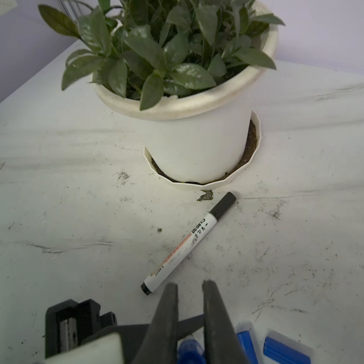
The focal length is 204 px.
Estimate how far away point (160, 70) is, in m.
0.119
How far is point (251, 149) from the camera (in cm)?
27.0
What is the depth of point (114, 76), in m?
0.120
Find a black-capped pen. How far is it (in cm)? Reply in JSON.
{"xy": [190, 239], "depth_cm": 22.3}
